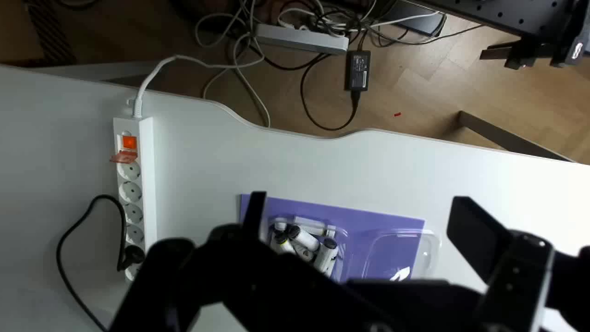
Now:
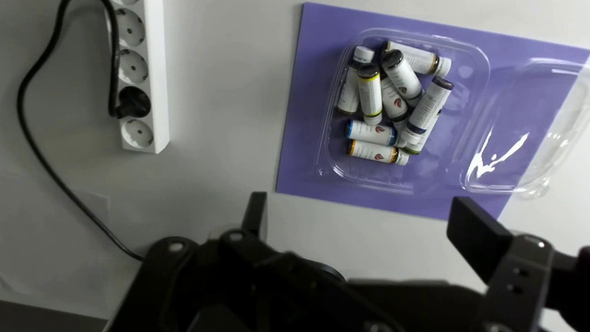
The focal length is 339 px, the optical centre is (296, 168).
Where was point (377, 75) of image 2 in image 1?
[286, 240]
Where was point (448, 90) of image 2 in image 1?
[332, 249]
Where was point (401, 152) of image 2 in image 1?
hidden
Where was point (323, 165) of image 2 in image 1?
hidden
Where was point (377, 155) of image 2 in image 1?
hidden
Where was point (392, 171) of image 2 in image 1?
hidden
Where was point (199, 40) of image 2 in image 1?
[178, 212]
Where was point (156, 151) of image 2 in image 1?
hidden
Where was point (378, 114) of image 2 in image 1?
hidden
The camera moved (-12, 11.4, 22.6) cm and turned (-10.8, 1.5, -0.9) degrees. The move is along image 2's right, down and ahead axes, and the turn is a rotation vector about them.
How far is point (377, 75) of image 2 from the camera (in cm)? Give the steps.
Match in image 1: (286, 240)
Lens distortion: small
Without the rotation = (286, 240) rotated by (10.8, -1.5, 0.9) degrees = (277, 175)
Disparity in x = 277 − 377 = -100 px
Pixels from centre = 277 − 296 = -19 px
Depth = (focal length × move right − pixels from centre × move ahead) / disparity = (339 × (-12) − (-19) × 22.6) / (-100) = (-4068 − (-429.4)) / (-100) = -3638.6 / (-100) = 36.4 cm
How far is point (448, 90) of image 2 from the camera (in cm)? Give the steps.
Match in image 1: (332, 249)
Lens distortion: small
Without the rotation = (332, 249) rotated by (10.8, -1.5, 0.9) degrees = (321, 184)
Disparity in x = 321 − 448 = -127 px
Pixels from centre = 321 − 296 = 25 px
Depth = (focal length × move right − pixels from centre × move ahead) / disparity = (339 × (-12) − 25 × 22.6) / (-127) = (-4068 − 565) / (-127) = -4633 / (-127) = 36.5 cm
